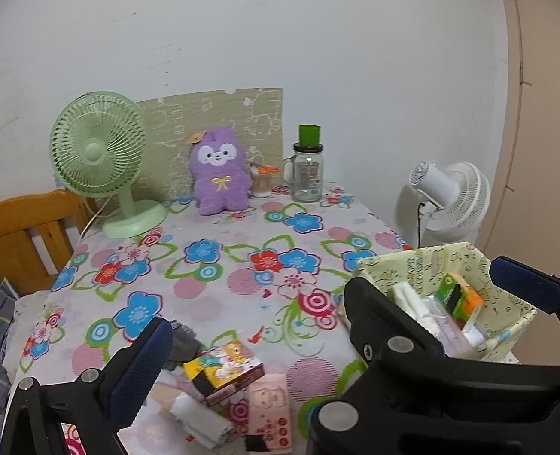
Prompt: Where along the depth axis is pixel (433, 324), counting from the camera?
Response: 0.226 m.

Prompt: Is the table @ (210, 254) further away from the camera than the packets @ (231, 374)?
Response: Yep.

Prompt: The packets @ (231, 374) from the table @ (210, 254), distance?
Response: 0.269 m.

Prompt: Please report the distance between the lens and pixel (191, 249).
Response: 0.480 m.

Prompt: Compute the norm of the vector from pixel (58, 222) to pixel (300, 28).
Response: 0.890 m.

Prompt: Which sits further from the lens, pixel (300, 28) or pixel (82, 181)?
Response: Pixel (300, 28).

